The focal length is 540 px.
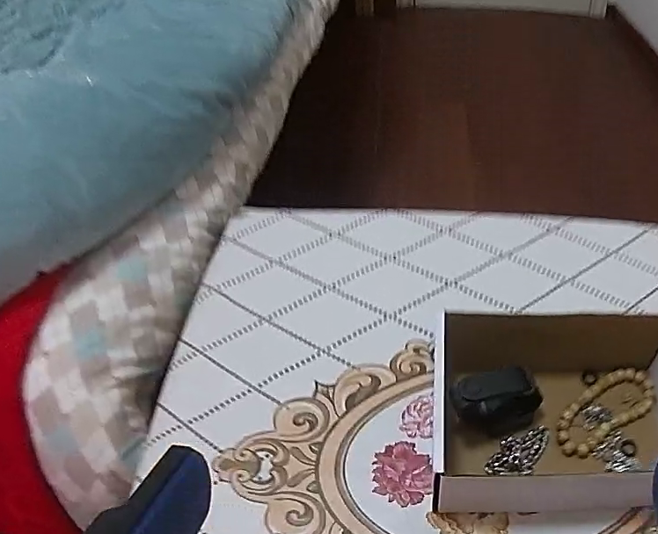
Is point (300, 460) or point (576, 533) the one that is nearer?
point (576, 533)

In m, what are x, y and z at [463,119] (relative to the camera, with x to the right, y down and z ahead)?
(0.369, -0.423, 1.456)

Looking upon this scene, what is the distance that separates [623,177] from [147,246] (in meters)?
1.183

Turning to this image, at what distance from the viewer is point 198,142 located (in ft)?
1.880

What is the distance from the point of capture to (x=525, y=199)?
1196 millimetres

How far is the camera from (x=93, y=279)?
0.471 metres

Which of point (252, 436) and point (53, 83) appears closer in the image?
point (252, 436)

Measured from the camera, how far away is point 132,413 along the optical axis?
431 mm

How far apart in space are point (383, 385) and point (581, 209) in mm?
958

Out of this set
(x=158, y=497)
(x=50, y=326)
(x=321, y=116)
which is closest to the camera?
(x=158, y=497)

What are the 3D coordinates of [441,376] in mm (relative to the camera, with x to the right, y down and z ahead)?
(67, 66, 318)

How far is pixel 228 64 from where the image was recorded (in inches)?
23.46

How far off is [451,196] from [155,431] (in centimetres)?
97.9

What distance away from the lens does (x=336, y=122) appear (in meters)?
1.499

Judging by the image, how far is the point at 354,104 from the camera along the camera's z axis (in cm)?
155.7

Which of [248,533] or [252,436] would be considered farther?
[252,436]

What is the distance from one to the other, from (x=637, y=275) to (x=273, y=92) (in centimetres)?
56.5

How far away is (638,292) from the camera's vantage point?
42.5 centimetres

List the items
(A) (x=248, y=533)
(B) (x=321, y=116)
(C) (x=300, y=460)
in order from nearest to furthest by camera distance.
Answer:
1. (A) (x=248, y=533)
2. (C) (x=300, y=460)
3. (B) (x=321, y=116)

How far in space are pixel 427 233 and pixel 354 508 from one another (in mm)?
270

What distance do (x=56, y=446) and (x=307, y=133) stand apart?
1.207m

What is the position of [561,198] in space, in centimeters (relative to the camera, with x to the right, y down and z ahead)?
(54.5, -16.9, 118.7)

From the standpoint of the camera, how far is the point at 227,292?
485mm
